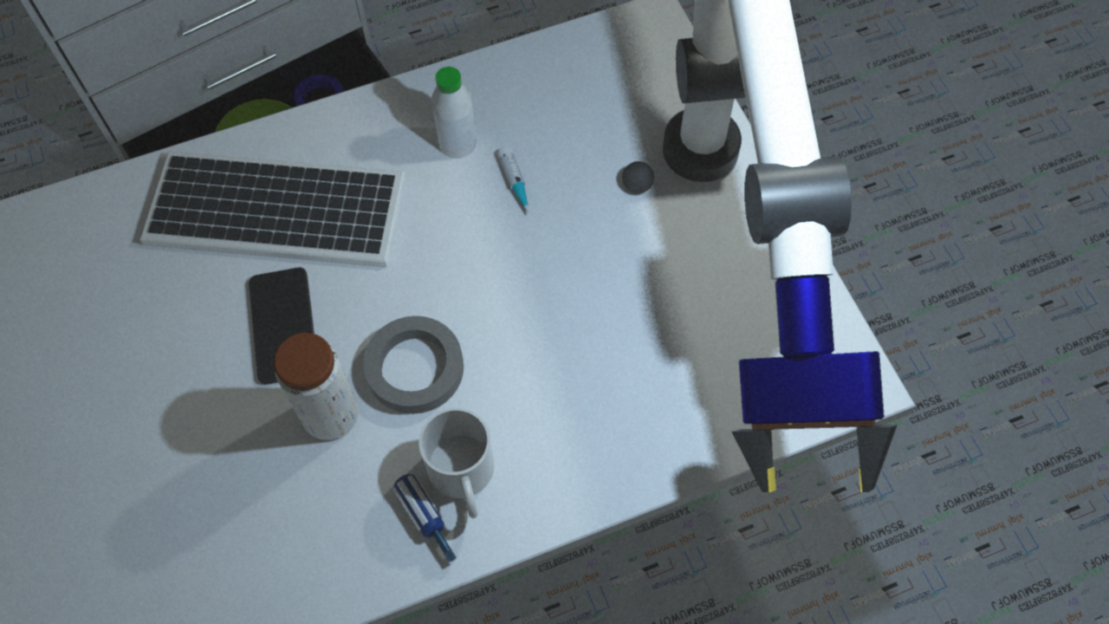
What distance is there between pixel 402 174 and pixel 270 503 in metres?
0.433

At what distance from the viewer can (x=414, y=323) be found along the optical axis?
1284mm

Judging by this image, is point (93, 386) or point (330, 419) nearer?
point (330, 419)

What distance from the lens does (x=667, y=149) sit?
1383 millimetres

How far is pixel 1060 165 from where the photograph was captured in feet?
8.160

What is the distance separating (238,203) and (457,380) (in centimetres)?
36.3

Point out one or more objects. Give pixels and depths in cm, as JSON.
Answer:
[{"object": "jar", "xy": [316, 386], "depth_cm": 112.2}]

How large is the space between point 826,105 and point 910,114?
18.8 cm

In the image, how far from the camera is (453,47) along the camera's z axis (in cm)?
265.3

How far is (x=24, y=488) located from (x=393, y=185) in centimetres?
53.9

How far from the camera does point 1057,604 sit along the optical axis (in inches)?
80.84

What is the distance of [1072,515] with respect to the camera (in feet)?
6.983

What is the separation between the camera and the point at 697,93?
4.102 feet

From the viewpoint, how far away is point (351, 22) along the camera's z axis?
2428mm

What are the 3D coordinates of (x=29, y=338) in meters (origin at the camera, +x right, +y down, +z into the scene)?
(-0.611, 0.031, 1.307)

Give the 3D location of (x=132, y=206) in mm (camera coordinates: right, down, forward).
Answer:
(-521, -130, 1388)

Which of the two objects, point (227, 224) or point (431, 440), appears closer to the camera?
point (431, 440)

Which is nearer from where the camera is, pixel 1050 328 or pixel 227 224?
pixel 227 224
